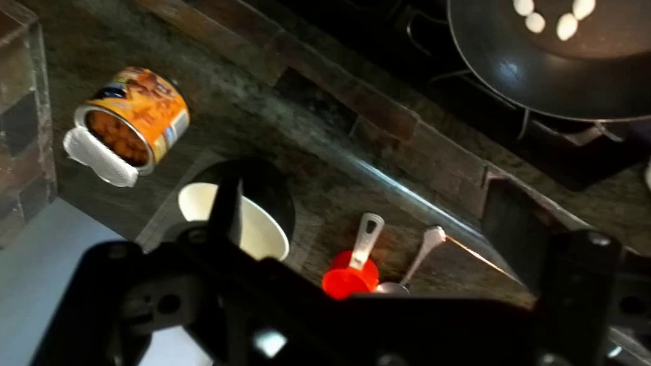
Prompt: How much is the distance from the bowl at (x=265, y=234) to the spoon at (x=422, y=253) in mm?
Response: 151 mm

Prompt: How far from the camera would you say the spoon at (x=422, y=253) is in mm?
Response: 432 mm

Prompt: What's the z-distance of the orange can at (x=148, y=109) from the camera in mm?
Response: 395 mm

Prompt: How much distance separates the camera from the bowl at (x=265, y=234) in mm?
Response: 427 mm

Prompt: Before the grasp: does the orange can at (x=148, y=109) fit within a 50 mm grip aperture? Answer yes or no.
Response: no

